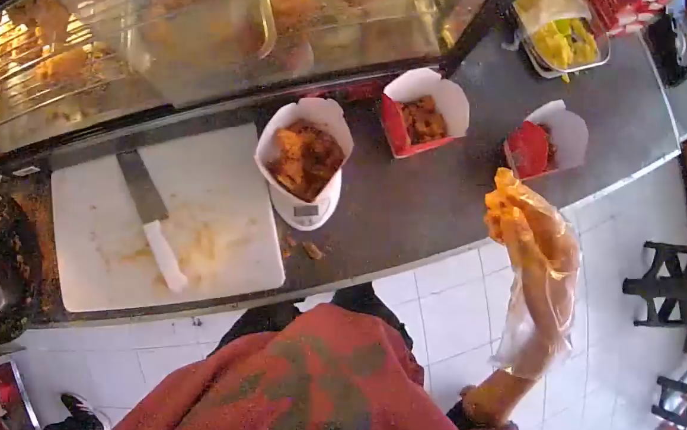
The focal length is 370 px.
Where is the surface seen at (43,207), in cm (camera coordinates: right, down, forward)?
(-59.6, 0.1, 55.0)

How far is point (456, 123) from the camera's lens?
1.784 feet

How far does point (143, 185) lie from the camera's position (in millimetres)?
586

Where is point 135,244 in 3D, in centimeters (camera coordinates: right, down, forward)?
(-36.3, 5.9, 56.8)

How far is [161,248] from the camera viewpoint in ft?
1.832

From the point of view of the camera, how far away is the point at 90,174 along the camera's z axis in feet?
1.867

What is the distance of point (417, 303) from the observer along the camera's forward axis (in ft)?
4.587

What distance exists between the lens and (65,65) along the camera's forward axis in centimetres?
38.6

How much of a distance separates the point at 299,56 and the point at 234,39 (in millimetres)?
104

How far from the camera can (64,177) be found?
1.840 feet

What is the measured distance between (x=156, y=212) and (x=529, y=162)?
0.673m

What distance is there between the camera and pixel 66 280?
54.9cm

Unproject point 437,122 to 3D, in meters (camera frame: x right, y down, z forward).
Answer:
(0.161, -0.146, 0.575)

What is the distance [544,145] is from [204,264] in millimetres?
626

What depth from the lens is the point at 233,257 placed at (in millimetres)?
584
